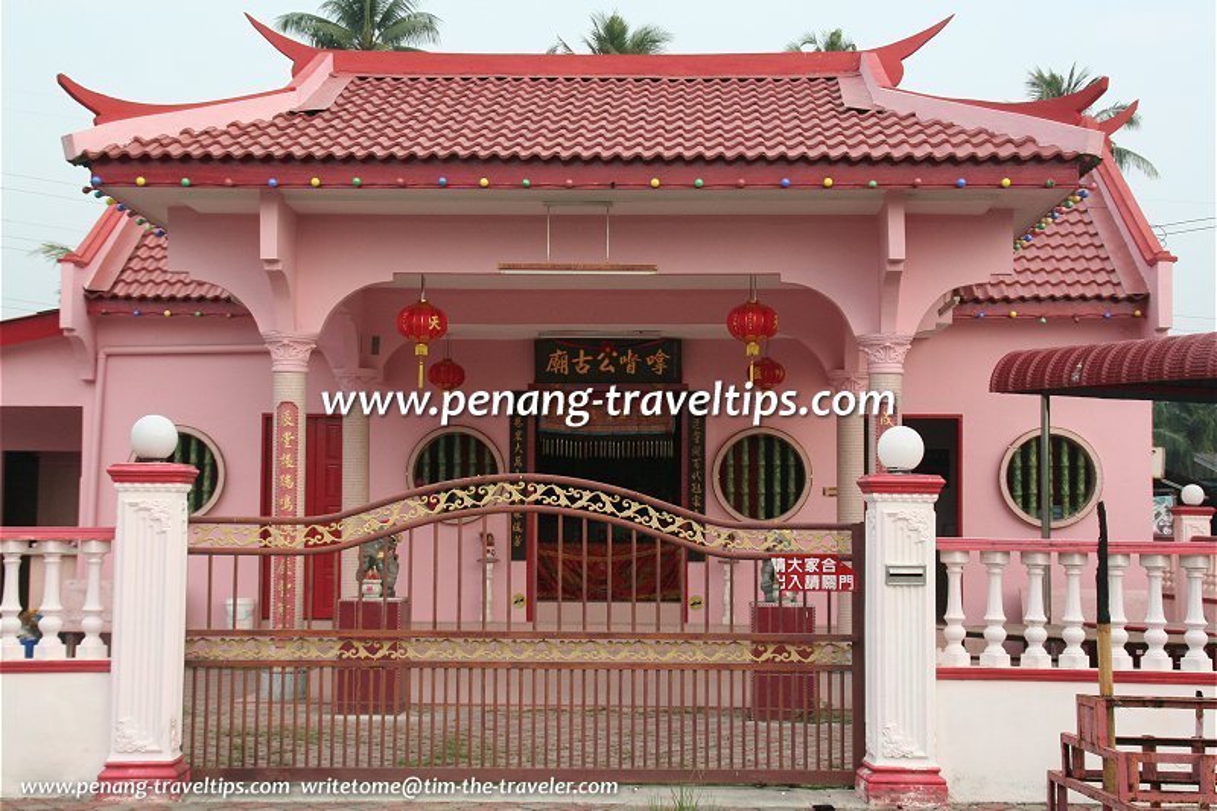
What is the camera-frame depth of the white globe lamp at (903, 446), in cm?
731.2
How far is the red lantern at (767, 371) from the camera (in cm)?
1168.0
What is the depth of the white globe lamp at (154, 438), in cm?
739.8
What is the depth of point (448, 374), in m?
12.117
